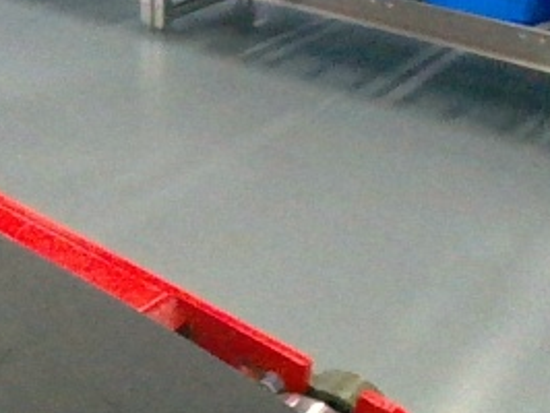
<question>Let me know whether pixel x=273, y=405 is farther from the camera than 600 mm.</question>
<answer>no</answer>
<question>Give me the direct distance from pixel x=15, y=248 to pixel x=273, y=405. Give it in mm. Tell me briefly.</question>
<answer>Best guess: 219 mm.</answer>
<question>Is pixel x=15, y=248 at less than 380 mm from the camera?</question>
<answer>no</answer>
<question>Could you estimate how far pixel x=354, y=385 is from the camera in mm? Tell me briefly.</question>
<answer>Pixel x=354, y=385 sits about 473 mm away.</answer>
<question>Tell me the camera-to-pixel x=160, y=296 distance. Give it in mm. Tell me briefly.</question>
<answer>519 mm or so.</answer>
